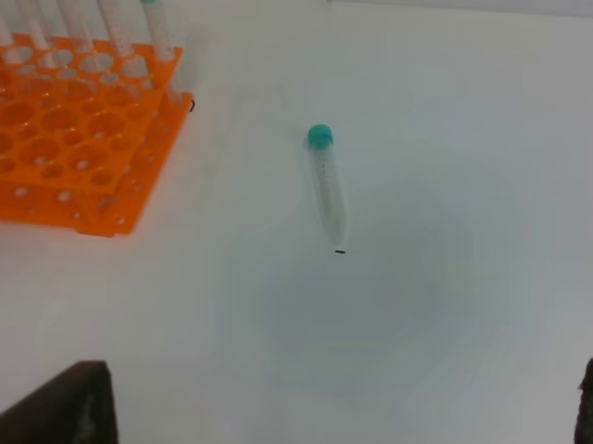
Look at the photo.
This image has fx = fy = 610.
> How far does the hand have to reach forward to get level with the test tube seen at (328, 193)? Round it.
Approximately 39 centimeters
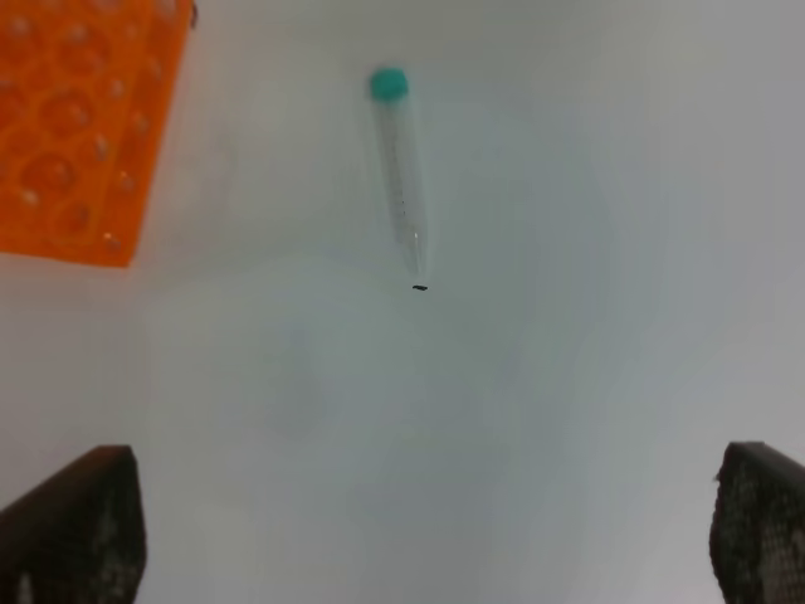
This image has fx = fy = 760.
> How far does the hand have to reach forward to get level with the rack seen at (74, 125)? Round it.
Approximately 29 centimeters
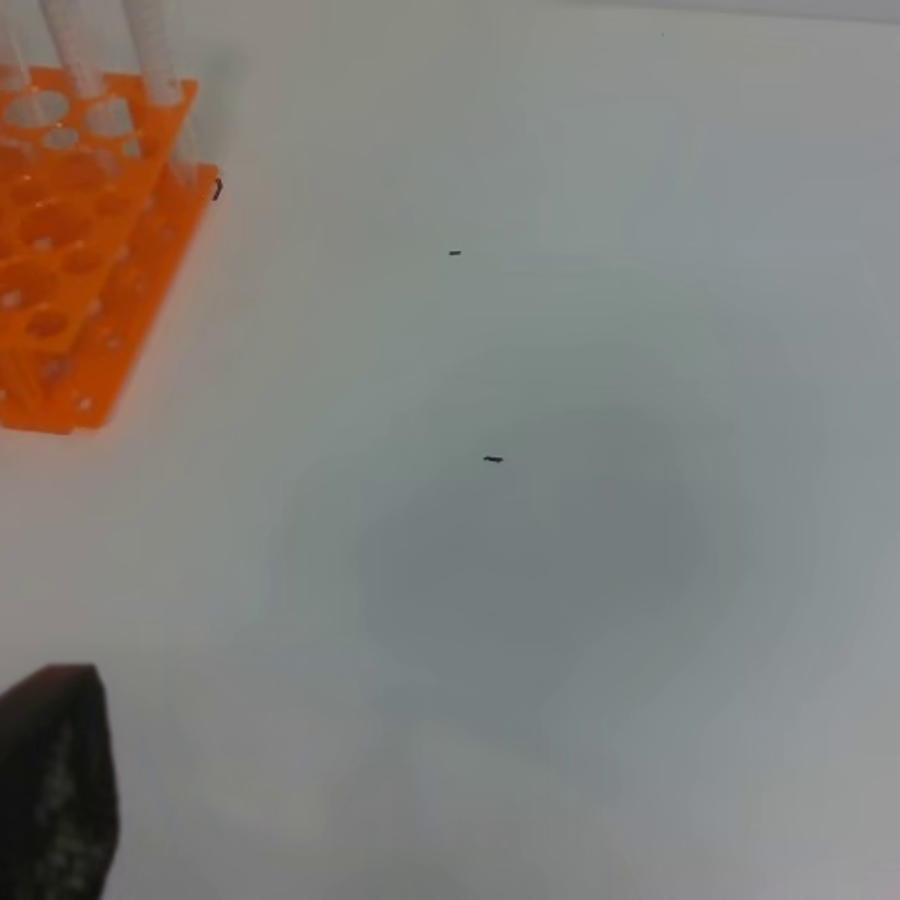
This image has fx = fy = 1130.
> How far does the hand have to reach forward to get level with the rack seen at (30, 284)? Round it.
Approximately 35 centimeters
